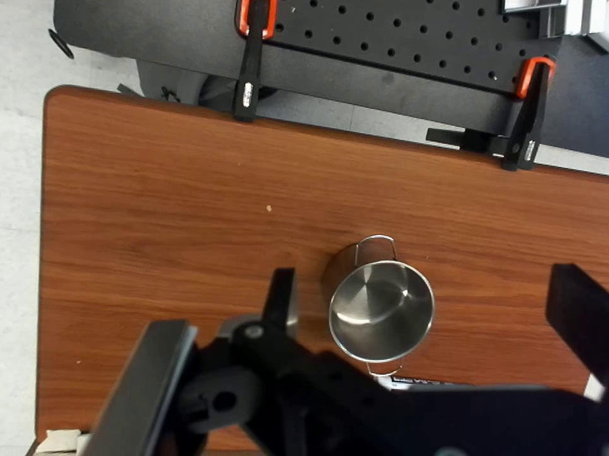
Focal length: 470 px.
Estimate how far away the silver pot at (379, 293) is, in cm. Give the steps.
True size ≈ 11.5 cm
Edges: (334, 255), (413, 349)
Size in the image = √((413 - 334)² + (349 - 255)²) = 123 px
Depth = focal length × true size / size in the image = 470 × 11.5 / 123 = 43.9 cm
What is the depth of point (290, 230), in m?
0.449
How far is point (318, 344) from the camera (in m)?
0.488
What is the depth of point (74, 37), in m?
0.392
